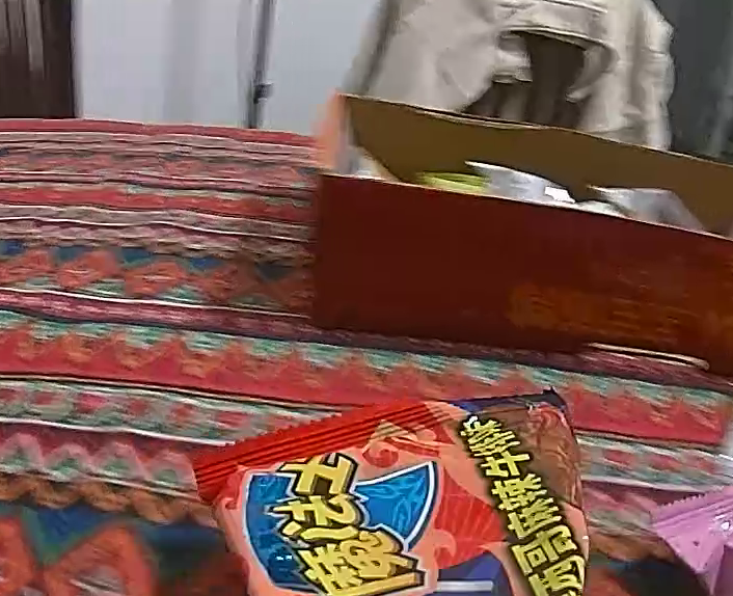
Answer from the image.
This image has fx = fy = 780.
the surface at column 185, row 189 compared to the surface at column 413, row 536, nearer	The surface at column 413, row 536.
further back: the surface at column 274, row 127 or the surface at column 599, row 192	The surface at column 274, row 127.
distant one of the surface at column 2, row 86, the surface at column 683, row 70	The surface at column 683, row 70.
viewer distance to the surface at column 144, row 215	0.456 m.
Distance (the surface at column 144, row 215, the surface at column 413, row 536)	0.374 m.
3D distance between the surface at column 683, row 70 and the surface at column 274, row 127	1.445 m.
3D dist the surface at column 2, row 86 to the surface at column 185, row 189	0.579 m.
